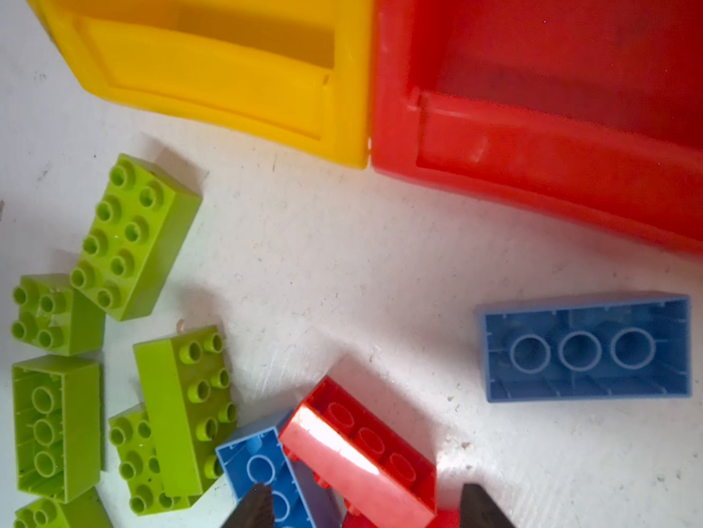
> If a robot mixed up left and right and fetched what it thought was the left one of the red lego at pixel column 354, row 453 and the blue brick at pixel column 597, row 345 in this image, which would it bring, the blue brick at pixel column 597, row 345 or the red lego at pixel column 354, row 453?
The blue brick
> Sweeping the blue brick at pixel column 597, row 345 away from the red lego at pixel column 354, row 453 means moving it which way in the image, right or left?
Right
> Does a leftward nudge carry the green brick at pixel column 146, row 208 away from the centre or toward the centre of the image?
Away from the centre
